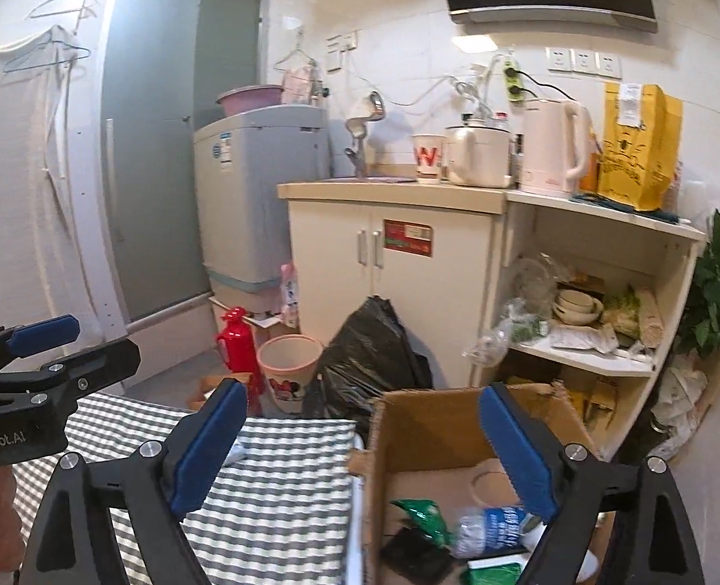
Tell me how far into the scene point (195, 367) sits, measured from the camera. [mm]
Estimated at 1394mm.
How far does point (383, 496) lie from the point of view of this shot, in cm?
The depth is 33.6cm.
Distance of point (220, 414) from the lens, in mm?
89mm, roughly.
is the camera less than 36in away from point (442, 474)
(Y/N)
Y.
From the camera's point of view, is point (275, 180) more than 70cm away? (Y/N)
Y.
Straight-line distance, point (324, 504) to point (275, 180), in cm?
That's roughly 105.3cm.
